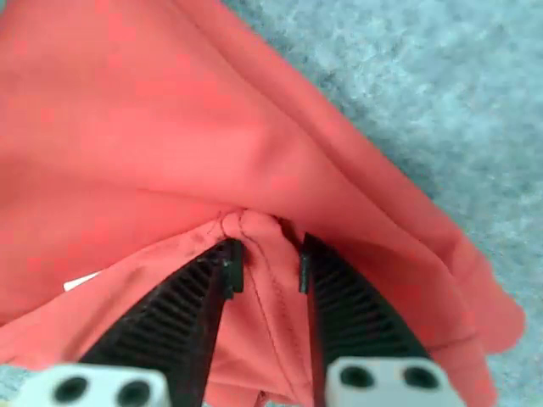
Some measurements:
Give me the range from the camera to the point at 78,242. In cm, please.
Roughly 13.6 cm from the viewpoint.
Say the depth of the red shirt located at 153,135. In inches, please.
The camera is 4.4 in from the red shirt located at 153,135.
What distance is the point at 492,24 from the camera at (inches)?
Approximately 3.8 in.
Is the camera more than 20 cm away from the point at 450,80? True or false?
false
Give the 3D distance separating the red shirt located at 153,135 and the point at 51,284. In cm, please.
I get 7.8 cm.
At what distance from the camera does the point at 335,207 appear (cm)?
It's 11.4 cm away.
